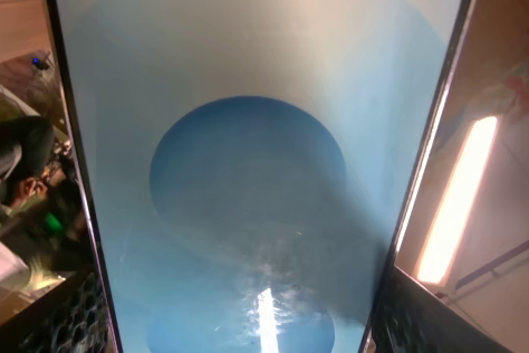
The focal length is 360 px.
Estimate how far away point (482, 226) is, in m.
2.103
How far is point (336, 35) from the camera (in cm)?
6.4
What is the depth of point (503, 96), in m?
2.184
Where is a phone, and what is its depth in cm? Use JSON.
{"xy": [255, 63], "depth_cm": 6.6}
